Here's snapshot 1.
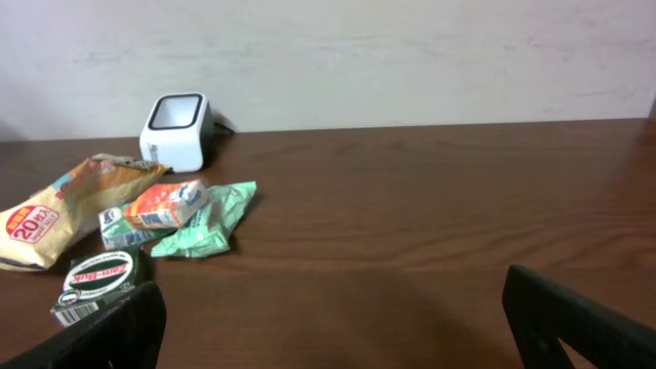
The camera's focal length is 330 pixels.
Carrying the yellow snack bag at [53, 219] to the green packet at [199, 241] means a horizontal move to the right in the frame.
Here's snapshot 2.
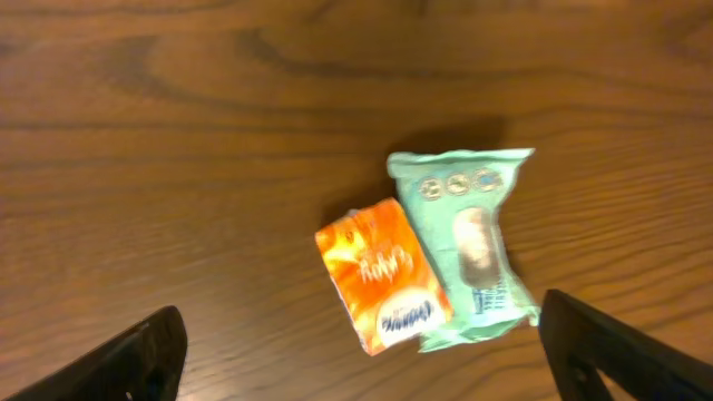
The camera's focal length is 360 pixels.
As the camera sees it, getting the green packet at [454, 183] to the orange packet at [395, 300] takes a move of 3.5 centimetres left, 6.2 centimetres down and 1.5 centimetres back.
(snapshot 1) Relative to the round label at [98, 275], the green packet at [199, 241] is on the right in the image.
